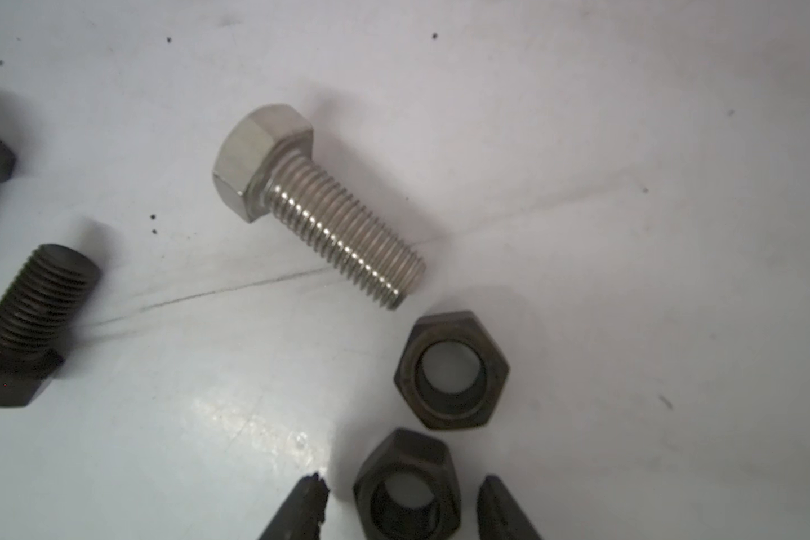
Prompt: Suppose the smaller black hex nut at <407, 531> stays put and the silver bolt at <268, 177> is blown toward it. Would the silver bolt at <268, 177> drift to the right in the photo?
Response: yes

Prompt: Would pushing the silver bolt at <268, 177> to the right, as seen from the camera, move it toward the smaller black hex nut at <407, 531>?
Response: yes

